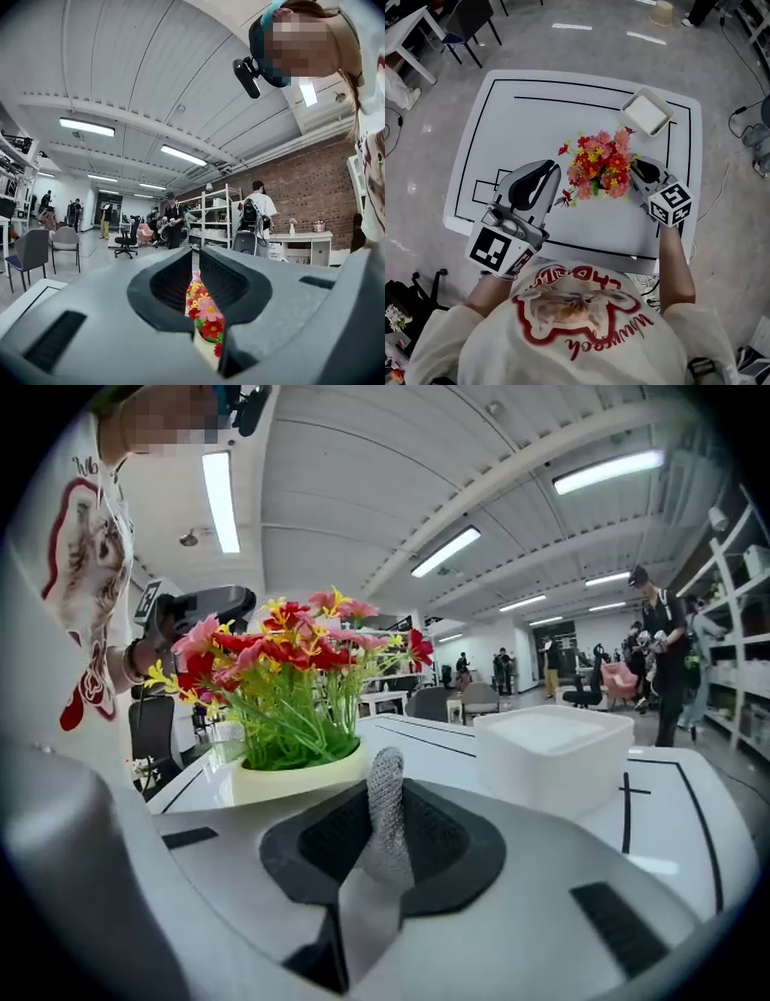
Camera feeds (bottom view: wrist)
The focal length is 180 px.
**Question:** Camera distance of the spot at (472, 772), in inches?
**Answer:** 8 in

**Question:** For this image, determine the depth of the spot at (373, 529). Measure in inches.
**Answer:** 76 in

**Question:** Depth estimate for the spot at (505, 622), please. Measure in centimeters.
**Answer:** 447 cm

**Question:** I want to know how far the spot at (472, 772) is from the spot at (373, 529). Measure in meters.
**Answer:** 2.85 m

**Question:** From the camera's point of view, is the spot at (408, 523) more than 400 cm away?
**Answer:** no

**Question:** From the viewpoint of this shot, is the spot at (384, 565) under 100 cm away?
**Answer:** no

